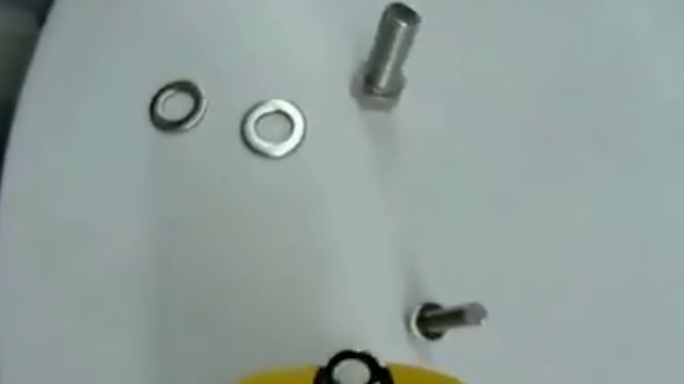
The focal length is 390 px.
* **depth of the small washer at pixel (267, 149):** 20.8 cm
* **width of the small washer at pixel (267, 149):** 3.5 cm
